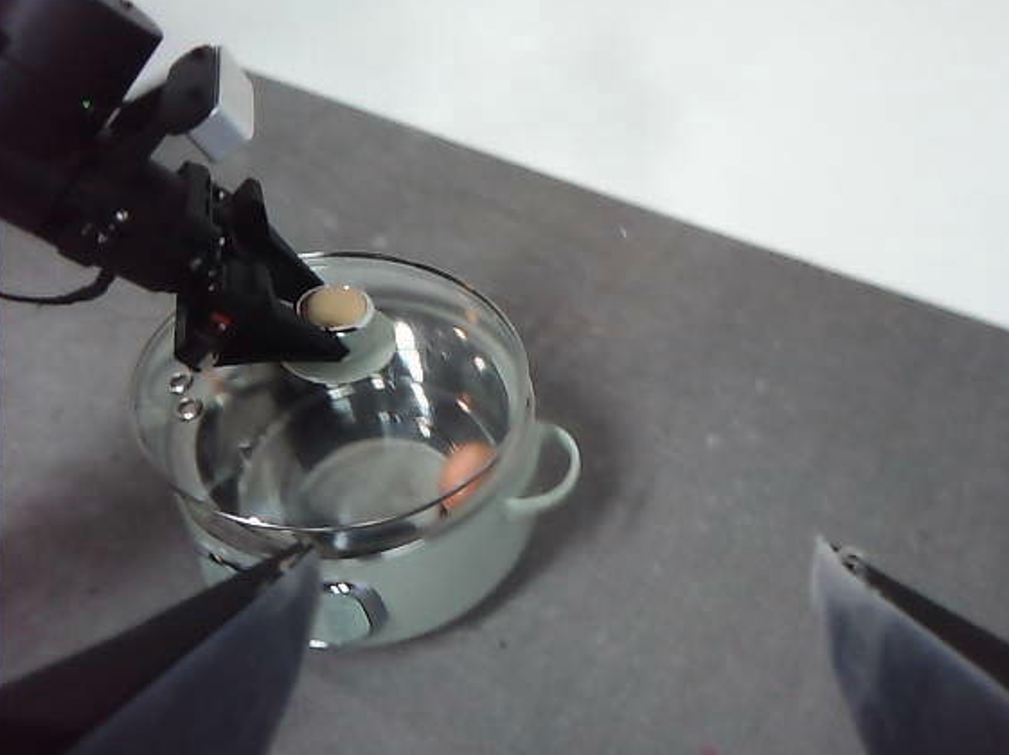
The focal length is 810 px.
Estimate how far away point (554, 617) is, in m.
0.59
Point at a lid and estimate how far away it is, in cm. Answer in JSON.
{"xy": [358, 453], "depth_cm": 65.3}
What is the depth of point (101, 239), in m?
0.39
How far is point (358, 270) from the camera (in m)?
0.59
